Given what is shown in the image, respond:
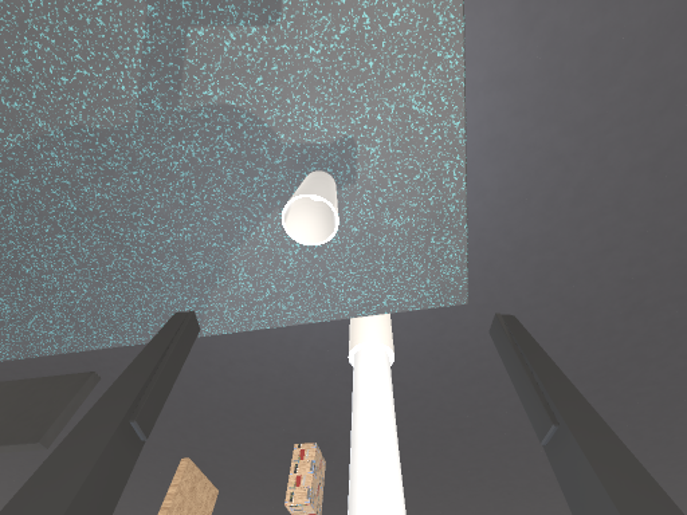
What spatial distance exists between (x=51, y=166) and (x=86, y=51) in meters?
0.183

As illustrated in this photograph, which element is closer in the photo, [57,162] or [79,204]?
[57,162]

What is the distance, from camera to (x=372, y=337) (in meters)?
0.645

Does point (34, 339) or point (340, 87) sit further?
point (34, 339)

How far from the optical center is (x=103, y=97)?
1.424 feet

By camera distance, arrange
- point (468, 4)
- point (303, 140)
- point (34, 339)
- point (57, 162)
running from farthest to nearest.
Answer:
point (468, 4) > point (34, 339) > point (57, 162) > point (303, 140)

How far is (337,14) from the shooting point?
0.375 metres

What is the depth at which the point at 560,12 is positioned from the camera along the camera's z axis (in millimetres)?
1020

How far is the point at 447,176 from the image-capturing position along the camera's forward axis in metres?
0.470

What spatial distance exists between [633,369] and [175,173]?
7.960 ft

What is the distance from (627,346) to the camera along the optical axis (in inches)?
69.89

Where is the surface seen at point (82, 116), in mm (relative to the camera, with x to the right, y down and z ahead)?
(-347, -188, 448)

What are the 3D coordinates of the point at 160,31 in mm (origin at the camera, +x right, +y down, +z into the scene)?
(-212, -262, 391)

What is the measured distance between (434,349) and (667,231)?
1.140 metres

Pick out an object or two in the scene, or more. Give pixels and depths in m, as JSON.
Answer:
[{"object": "cup", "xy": [313, 212], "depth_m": 0.470}]

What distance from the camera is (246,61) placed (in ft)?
1.326

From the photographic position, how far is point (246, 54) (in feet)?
1.313

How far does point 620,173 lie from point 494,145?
0.504 metres
